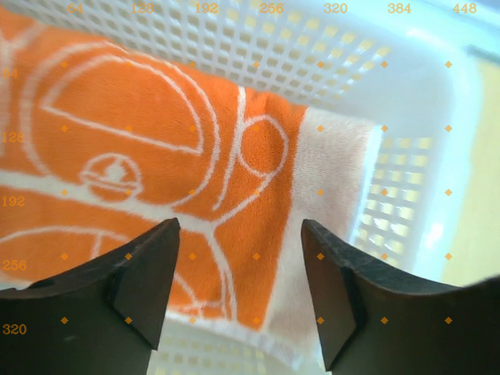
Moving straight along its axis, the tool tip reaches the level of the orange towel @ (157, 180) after 5.7 centimetres.
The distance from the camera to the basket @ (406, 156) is 17.9 centimetres.
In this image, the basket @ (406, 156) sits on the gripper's right.
